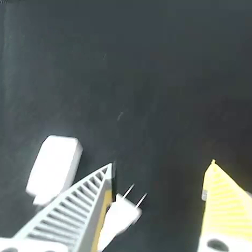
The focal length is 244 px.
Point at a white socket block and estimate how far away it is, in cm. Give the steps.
Location: (55, 164)
Endpoints: (42, 205), (65, 136)
Span in the image = √((65 − 42)² + (205 − 136)²) = 73 px
Physical span ≈ 6.0 cm
Distance from the camera = focal length × physical span / span in the image = 244 × 6.0 / 73 = 20.1 cm
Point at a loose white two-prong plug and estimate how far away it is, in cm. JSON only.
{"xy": [121, 211], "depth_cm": 19.6}
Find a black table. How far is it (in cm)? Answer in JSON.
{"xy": [138, 81], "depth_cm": 27.1}
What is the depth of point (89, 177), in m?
0.108
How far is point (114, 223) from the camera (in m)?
0.191
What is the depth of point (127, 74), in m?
0.278
